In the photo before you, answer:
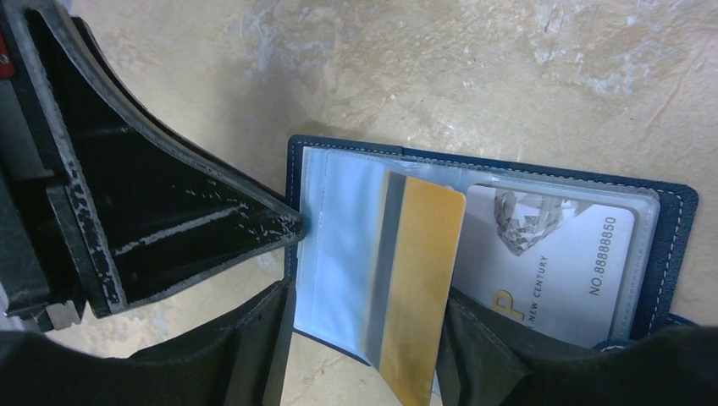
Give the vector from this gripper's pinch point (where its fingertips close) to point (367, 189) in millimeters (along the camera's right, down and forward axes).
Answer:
(2, -34, 8)

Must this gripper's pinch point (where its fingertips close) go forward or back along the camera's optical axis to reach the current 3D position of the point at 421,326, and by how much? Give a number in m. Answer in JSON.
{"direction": "back", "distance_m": 0.022}

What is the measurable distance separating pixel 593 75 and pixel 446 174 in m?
0.061

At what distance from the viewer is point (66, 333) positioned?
1.111 feet

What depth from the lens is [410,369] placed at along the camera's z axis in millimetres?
131

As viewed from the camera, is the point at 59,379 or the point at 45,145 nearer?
the point at 59,379

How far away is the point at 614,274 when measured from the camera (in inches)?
4.72

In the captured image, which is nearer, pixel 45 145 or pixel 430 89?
pixel 45 145

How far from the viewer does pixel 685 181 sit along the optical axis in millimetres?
117

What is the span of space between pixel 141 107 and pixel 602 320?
0.618 ft

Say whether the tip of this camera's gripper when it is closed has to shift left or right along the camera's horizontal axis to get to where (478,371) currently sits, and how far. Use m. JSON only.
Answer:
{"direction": "right", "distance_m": 0.030}

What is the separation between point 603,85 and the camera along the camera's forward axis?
0.414ft

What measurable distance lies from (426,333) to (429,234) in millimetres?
34

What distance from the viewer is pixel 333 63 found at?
0.179 metres

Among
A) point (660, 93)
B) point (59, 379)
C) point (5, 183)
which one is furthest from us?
point (660, 93)

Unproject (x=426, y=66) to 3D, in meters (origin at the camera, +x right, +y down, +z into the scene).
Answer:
(0.026, -0.061, 0.157)

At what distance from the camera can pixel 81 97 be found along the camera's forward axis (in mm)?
109

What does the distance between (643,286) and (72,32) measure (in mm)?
188

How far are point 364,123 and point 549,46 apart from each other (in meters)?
0.081

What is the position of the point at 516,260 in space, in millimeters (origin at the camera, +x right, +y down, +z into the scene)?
(54, 19, 132)

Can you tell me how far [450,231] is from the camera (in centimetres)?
11.5

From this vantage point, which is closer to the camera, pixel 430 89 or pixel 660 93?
pixel 660 93

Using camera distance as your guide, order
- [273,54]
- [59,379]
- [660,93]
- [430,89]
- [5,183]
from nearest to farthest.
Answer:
[59,379] < [5,183] < [660,93] < [430,89] < [273,54]

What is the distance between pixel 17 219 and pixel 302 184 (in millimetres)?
102

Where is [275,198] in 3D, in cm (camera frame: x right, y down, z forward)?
(-4.3, -0.5, 17.5)

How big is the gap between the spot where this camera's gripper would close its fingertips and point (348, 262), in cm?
1.7

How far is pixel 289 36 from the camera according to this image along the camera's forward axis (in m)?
0.191
